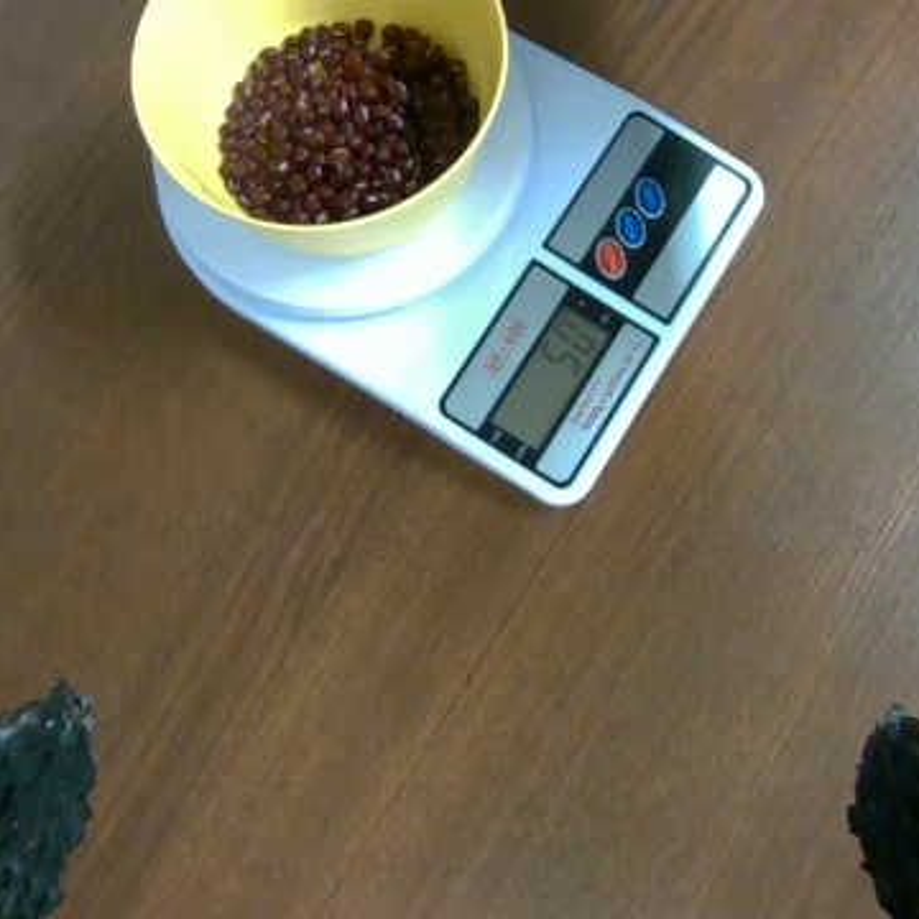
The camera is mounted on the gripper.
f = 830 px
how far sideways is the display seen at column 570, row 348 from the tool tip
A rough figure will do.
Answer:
Right by 0.03 m
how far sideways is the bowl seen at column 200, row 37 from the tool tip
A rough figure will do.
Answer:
Left by 0.10 m
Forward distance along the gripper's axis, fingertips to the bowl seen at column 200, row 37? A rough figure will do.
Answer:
0.24 m
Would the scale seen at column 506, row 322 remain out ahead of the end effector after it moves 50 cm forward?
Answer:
No
